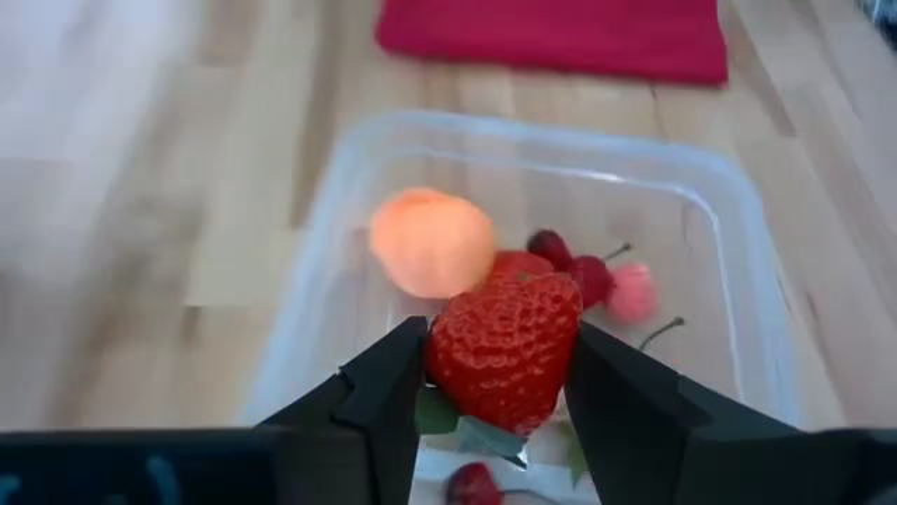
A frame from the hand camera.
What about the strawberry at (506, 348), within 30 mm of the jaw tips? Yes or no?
yes
